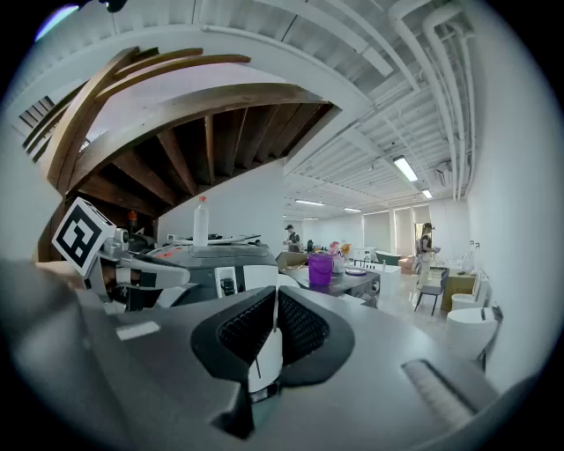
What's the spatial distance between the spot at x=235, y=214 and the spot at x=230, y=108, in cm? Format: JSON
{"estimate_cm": 132.0}
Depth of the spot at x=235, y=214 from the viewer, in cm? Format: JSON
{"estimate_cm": 175.3}
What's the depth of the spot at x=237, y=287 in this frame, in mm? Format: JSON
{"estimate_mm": 487}
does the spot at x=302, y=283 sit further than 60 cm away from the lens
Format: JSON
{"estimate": true}
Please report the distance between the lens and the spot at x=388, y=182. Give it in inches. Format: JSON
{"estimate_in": 116.1}
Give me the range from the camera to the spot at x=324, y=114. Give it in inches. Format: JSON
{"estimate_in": 50.0}
